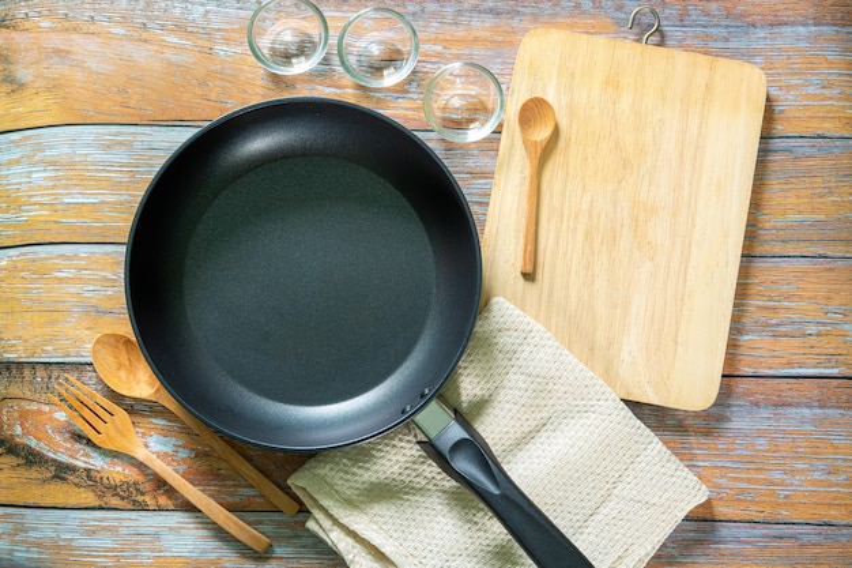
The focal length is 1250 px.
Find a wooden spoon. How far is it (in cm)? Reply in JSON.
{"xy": [146, 386], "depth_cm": 99.2}
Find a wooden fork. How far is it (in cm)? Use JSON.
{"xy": [128, 443], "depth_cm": 99.4}
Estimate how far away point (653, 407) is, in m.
1.021
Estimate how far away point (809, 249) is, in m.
1.025
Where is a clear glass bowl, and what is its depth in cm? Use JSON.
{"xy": [463, 102], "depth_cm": 101.3}
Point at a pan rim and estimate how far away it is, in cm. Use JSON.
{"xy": [415, 399], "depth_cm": 99.6}
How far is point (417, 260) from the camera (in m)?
1.007
